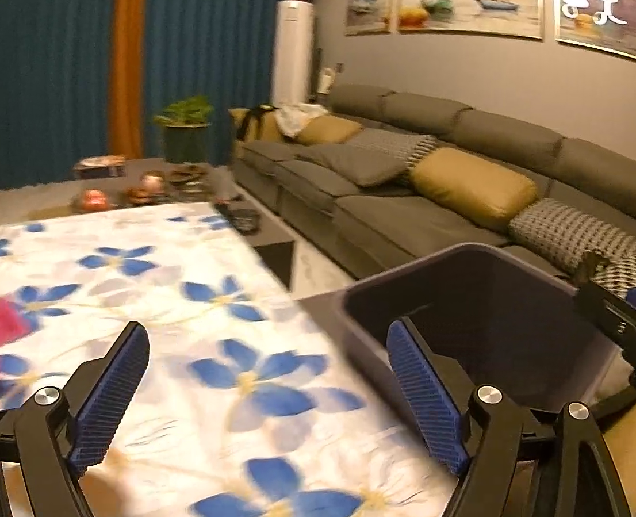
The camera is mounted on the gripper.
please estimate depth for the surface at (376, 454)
Roughly 0.219 metres
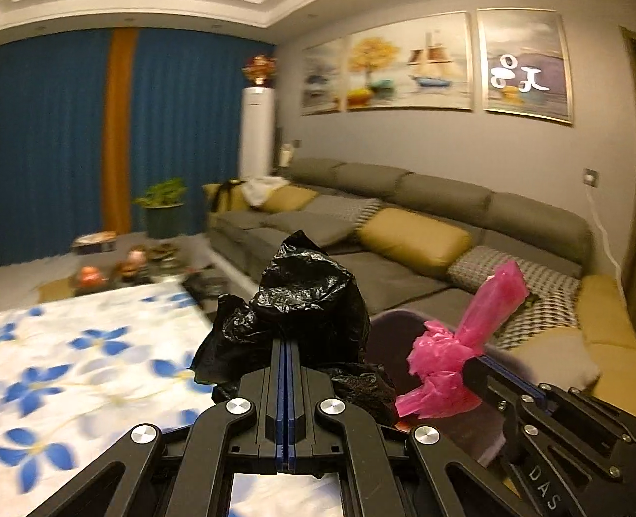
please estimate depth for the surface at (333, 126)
Roughly 2.656 metres
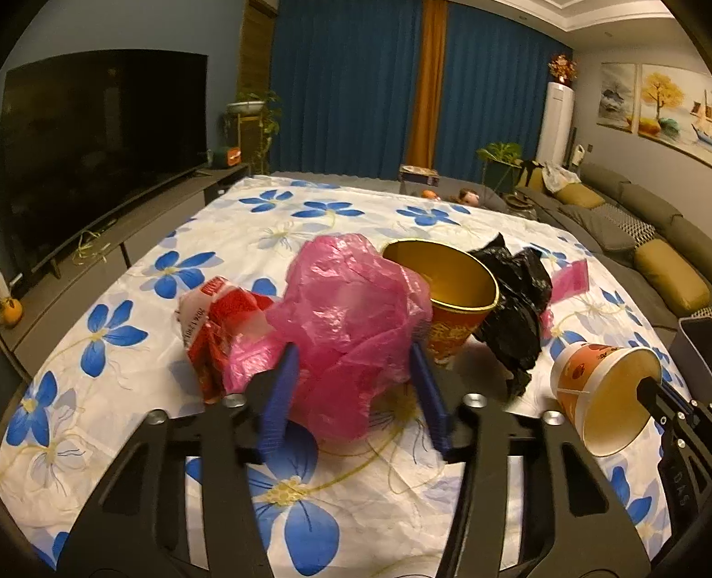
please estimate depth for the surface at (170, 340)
Roughly 0.193 metres
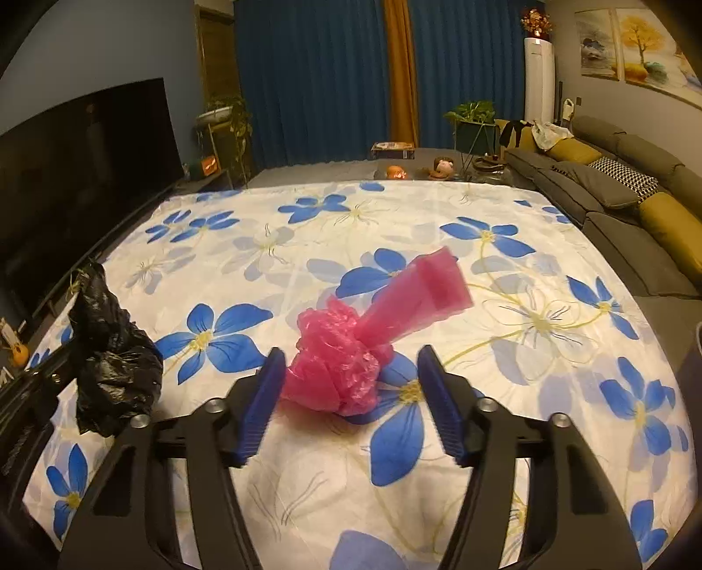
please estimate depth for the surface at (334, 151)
Roughly 2.831 metres
